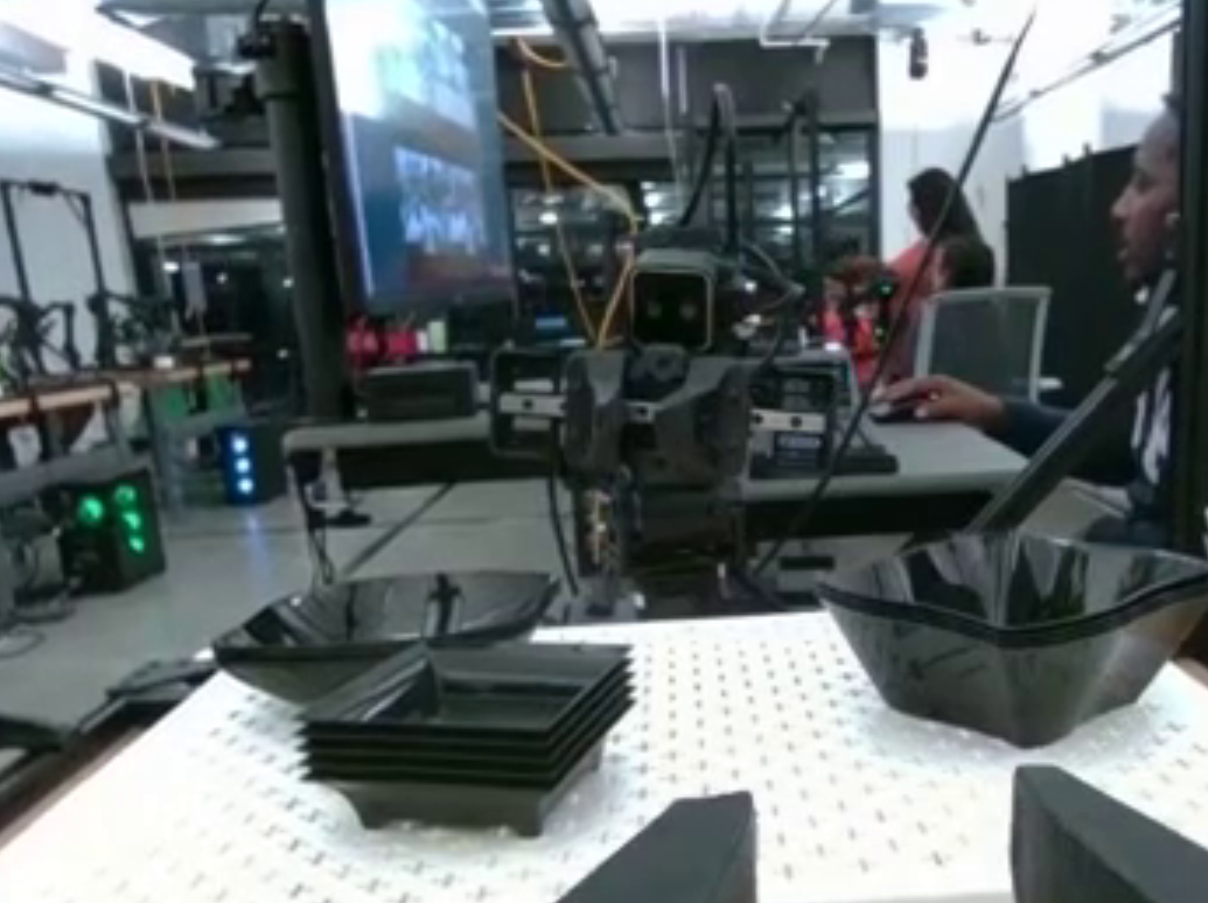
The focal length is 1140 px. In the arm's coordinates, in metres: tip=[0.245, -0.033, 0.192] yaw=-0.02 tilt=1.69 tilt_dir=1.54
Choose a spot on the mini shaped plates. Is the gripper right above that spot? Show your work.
Mini shaped plates: at (470, 726)
Going straight down, the gripper lands: below the picture
Offset right in the picture: about -0.080 m
Offset up in the picture: about 0.142 m
Picture right, in the arm's axes = (cos(yaw), sin(yaw)) = (cos(-0.02), sin(-0.02)) = (1.000, -0.020)
Picture up, in the arm's axes = (-sin(yaw), cos(yaw)) = (0.020, 1.000)
Move = offset right * picture right + offset up * picture up = -0.080 * (1.000, -0.020) + 0.142 * (0.020, 1.000) = (-0.077, 0.144) m
New position = tip + move = (0.245, -0.033) + (-0.077, 0.144) = (0.168, 0.111) m
Length of the move = sqrt((-0.077)^2 + 0.144^2) = 0.163 m
Lined up (within 0.02 m)? 0.163 >= 0.02, so no
